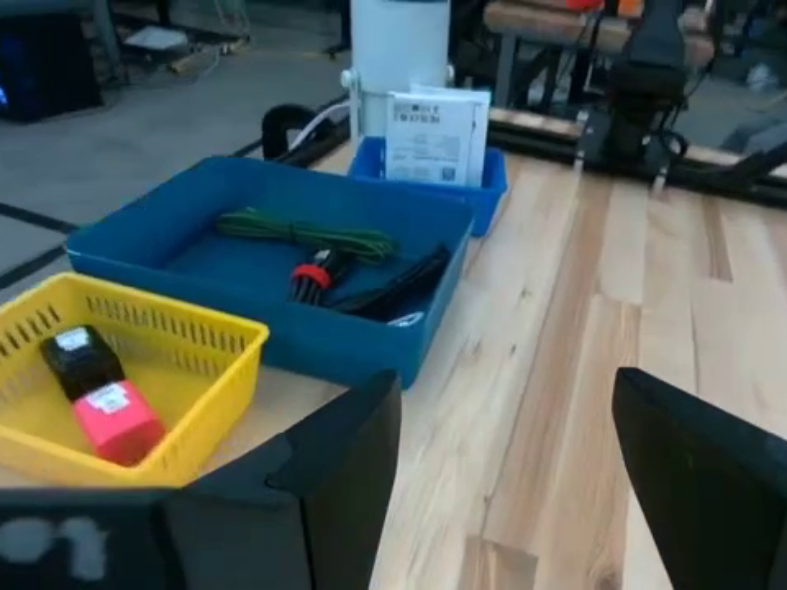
the yellow bin at <182, 353> lateral side vs the fingertips	left
end effector approach offset of the yellow bin at <182, 353> (cm)	21
fingertip-to-blue bin at <133, 246> distance (cm)	40
the black-and-red clip at <322, 271> side-to-side offset from the gripper axis (cm)	left 12
TCP to the black-and-red clip at <322, 271> along tool axis (cm)	30
